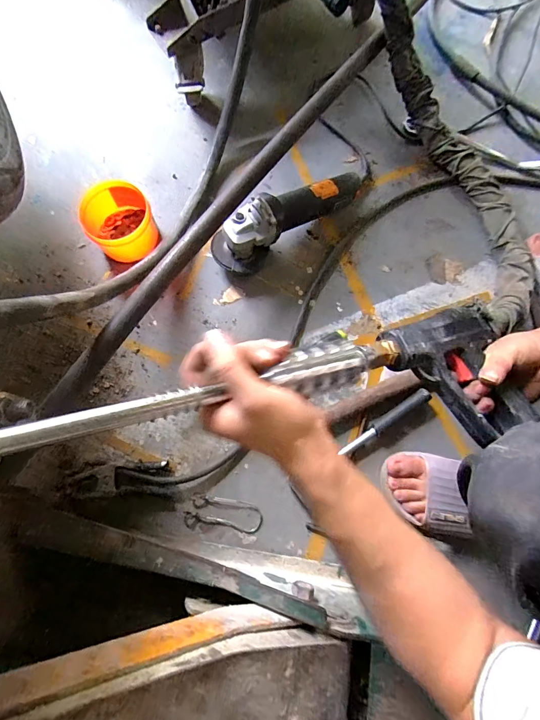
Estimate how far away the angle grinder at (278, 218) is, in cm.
59.5
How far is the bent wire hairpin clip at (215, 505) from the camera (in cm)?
52.7
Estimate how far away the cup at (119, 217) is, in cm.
60.2
